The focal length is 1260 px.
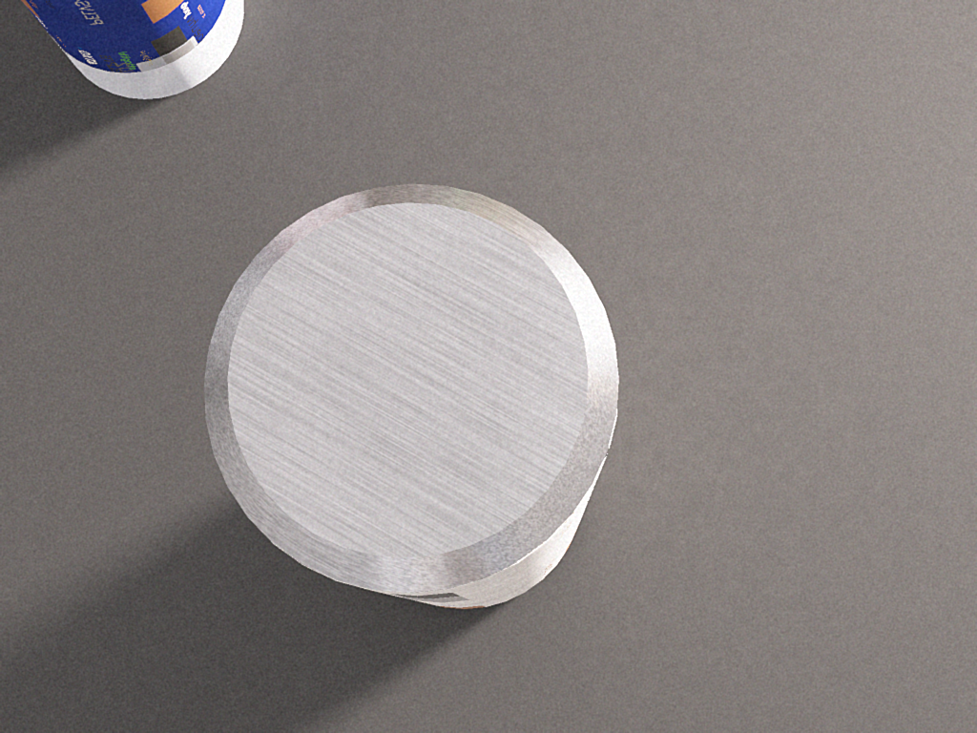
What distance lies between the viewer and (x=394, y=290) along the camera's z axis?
158 millimetres

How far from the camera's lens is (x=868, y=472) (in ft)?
0.934

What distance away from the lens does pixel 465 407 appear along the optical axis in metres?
0.155

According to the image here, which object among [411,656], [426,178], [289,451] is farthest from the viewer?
[426,178]

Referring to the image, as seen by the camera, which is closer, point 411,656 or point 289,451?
point 289,451

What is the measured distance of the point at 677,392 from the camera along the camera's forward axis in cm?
29.0

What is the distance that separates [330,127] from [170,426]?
82 mm

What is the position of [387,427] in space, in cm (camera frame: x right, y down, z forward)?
(-1.2, 0.7, 15.5)

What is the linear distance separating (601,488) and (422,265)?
0.138 m

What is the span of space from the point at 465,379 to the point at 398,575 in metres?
0.025

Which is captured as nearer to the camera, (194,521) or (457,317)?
(457,317)

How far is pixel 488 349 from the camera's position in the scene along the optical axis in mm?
156

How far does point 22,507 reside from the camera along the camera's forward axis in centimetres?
29.0

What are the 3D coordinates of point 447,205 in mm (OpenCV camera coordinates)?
(-5, -21, 161)

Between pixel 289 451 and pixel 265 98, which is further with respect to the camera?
pixel 265 98

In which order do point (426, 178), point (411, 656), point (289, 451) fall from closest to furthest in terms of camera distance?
point (289, 451), point (411, 656), point (426, 178)

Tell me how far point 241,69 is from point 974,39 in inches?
7.05

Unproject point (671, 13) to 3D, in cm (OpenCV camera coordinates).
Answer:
(4.5, -8.7, 30.9)

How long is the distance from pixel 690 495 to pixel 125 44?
16.3 centimetres

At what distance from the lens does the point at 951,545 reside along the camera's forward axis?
0.921 feet

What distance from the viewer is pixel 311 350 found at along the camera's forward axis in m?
0.157

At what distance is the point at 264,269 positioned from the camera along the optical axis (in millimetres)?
160

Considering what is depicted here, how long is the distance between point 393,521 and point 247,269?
0.127 ft
